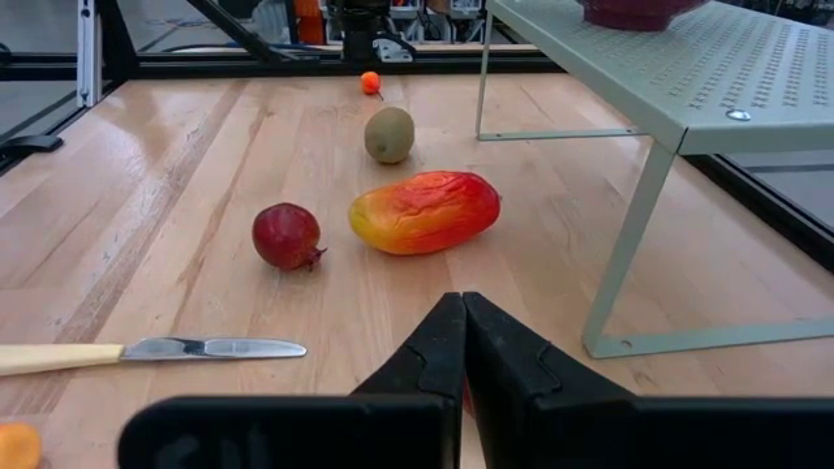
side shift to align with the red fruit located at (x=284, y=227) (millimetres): 108 to the left
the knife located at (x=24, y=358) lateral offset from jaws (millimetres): 244 to the left
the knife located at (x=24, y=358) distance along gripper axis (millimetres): 107
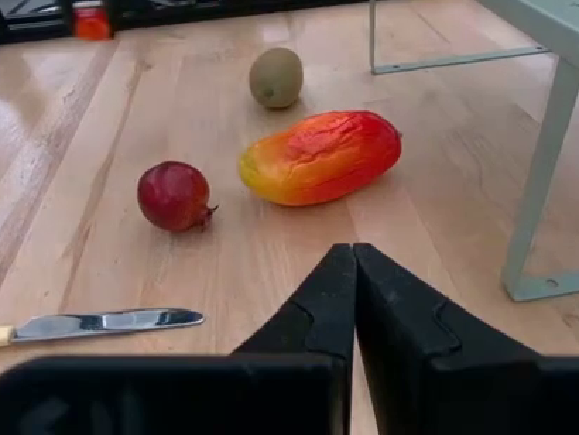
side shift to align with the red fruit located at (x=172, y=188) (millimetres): 101 to the left
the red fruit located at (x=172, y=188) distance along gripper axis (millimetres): 188
